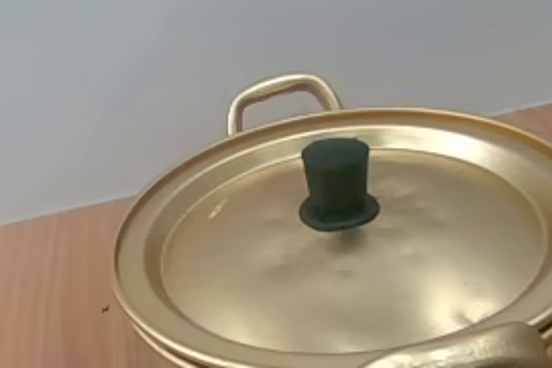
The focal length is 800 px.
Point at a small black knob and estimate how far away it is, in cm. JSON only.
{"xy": [337, 204], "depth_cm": 27.0}
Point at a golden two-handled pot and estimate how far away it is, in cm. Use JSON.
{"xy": [359, 279], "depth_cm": 25.0}
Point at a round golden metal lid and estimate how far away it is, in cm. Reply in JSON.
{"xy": [491, 228], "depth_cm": 26.3}
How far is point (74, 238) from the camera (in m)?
0.471
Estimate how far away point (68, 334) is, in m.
0.391
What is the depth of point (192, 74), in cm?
46.3
